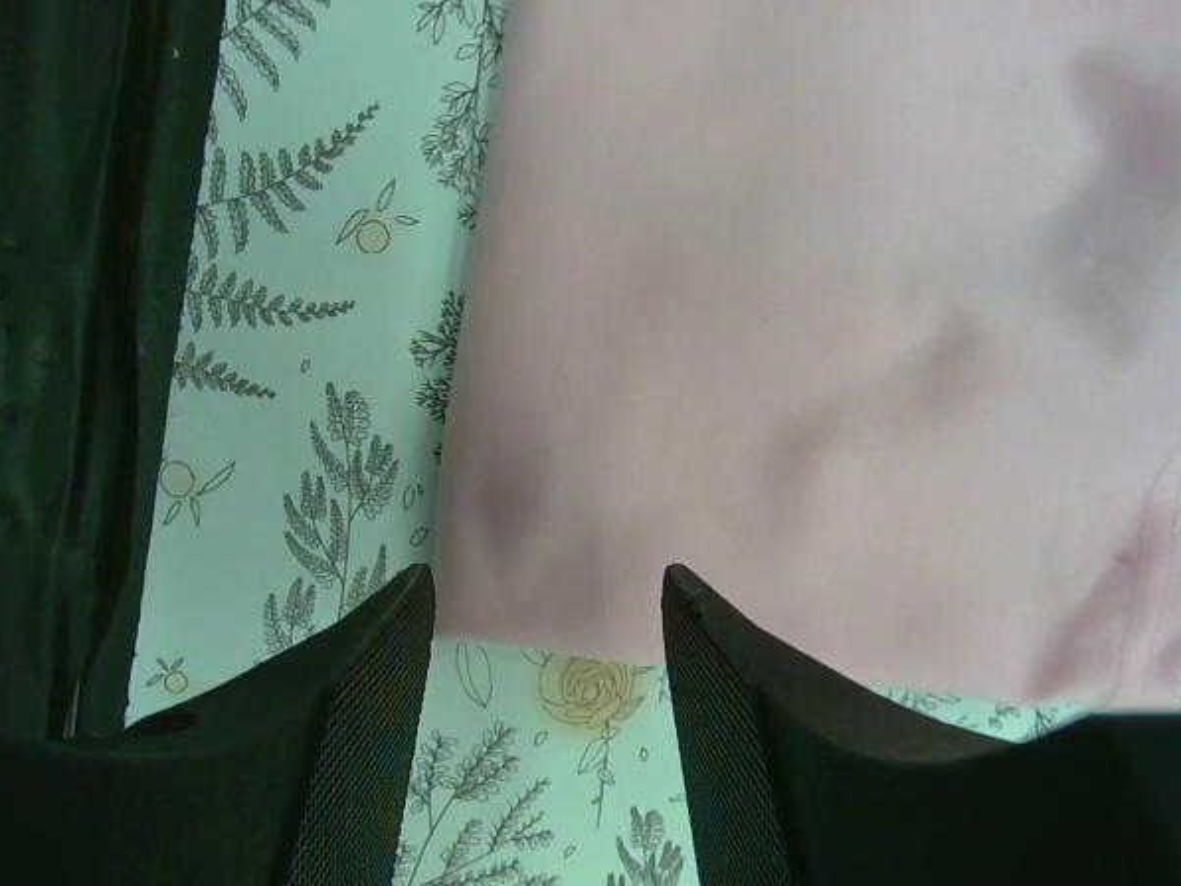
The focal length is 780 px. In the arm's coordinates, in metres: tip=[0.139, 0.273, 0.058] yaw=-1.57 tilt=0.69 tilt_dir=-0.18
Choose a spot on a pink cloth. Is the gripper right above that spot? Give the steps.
Pink cloth: pixel (825, 315)
Where the gripper would land: (519, 523)
Gap right in the picture ≈ 0.078 m
Gap up in the picture ≈ 0.051 m
Picture right, in the arm's axes = (cos(yaw), sin(yaw)) = (cos(-1.57), sin(-1.57)) = (0.001, -1.000)
Picture up, in the arm's axes = (-sin(yaw), cos(yaw)) = (1.000, 0.001)
Move = gap right × picture right + gap up × picture up = 0.078 × (0.001, -1.000) + 0.051 × (1.000, 0.001) = (0.051, -0.078) m
Target = tip + move = (0.139, 0.273) + (0.051, -0.078) = (0.190, 0.195) m
Distance to move = √(0.051² + (-0.078)²) = 0.093 m
Lined up (within 0.02 m)? 0.093 ≥ 0.02, so no
